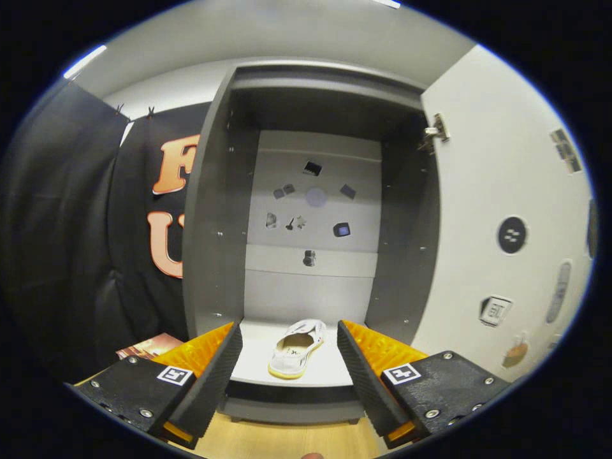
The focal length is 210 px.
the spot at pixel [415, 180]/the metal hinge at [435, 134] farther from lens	spot at pixel [415, 180]
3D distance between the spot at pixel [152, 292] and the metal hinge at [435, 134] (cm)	104.2
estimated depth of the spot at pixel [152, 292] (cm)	65.6
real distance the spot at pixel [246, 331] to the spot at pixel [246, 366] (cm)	14.7
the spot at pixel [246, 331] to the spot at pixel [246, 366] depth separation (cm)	14.3
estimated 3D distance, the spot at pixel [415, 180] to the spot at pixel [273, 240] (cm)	36.3
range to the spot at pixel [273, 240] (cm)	51.6
